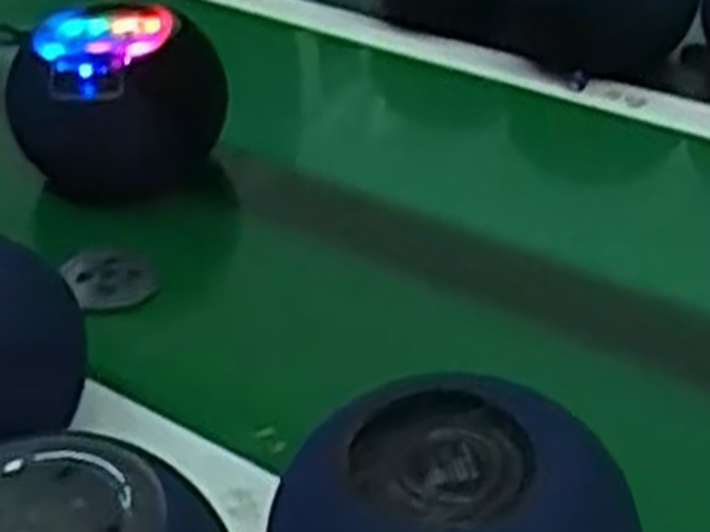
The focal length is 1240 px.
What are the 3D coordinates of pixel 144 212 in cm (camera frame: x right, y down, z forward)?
(-13.9, -3.5, 82.2)

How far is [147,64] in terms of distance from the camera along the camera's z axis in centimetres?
72.9

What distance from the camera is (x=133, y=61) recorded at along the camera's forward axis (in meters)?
0.733

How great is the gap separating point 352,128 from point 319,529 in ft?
2.786

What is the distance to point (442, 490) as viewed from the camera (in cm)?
43.6

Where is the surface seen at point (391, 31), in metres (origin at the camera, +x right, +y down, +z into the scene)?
(0.028, -0.182, 0.965)

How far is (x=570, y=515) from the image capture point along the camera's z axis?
1.395 ft

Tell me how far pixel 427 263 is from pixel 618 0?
320 mm

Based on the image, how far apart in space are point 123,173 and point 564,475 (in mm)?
459

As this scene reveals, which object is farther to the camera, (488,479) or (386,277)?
(386,277)

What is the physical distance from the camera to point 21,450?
45.5 cm

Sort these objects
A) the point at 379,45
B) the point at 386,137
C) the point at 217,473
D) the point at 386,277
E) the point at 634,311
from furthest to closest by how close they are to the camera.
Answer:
the point at 386,137, the point at 379,45, the point at 386,277, the point at 634,311, the point at 217,473

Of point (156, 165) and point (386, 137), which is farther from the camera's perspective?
point (386, 137)

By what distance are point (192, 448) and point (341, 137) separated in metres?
0.722

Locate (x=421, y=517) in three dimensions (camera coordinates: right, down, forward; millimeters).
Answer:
(23, 87, 434)

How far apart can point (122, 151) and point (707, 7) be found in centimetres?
42.5

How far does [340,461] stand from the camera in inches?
17.33

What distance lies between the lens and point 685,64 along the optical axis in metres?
0.906

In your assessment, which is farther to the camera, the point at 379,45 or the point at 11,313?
the point at 379,45

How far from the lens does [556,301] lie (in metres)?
0.677

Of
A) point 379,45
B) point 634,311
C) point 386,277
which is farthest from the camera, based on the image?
point 379,45

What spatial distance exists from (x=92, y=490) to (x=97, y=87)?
35.7 centimetres

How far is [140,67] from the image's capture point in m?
0.730
